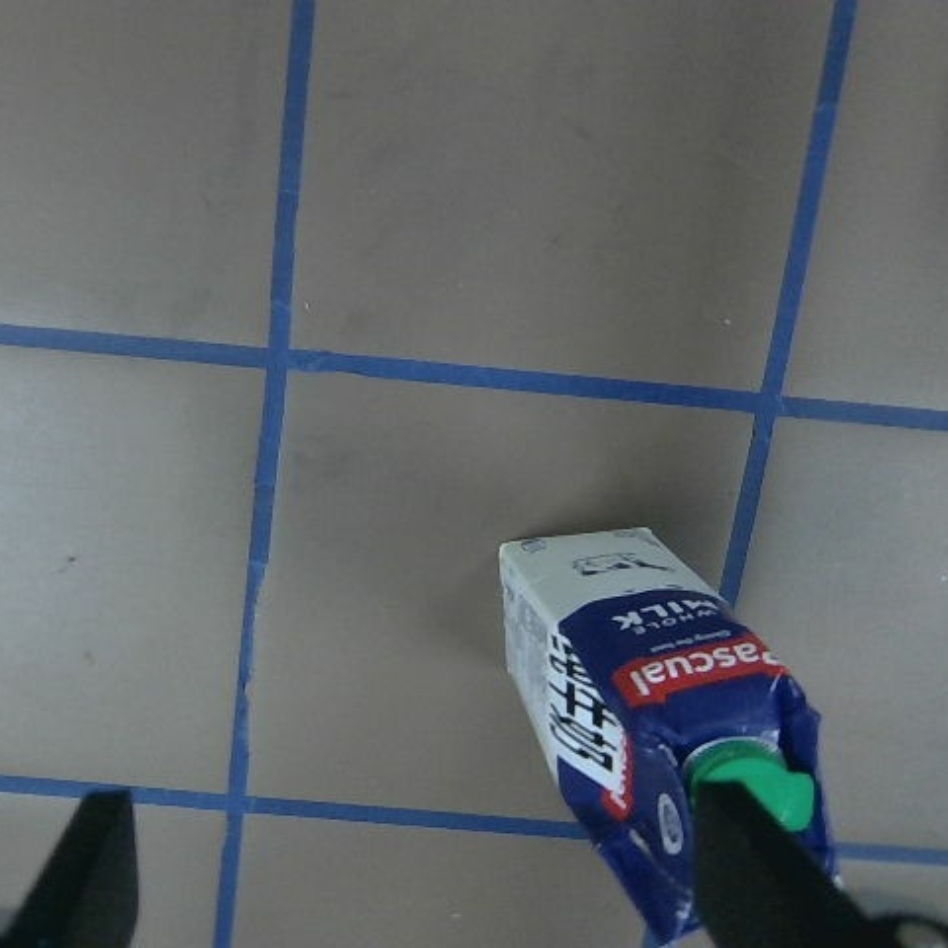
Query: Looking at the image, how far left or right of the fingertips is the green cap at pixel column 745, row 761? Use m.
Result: Relative to the jaws, the side-to-side position of the green cap at pixel column 745, row 761 is 0.109 m to the right.
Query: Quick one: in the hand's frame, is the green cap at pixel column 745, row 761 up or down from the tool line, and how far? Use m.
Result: The gripper's vertical error to the green cap at pixel column 745, row 761, expressed in its own frame, is 0.039 m down.
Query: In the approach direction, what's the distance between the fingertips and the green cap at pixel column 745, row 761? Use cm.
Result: The along-axis distance from the fingertips to the green cap at pixel column 745, row 761 works out to 11.2 cm.
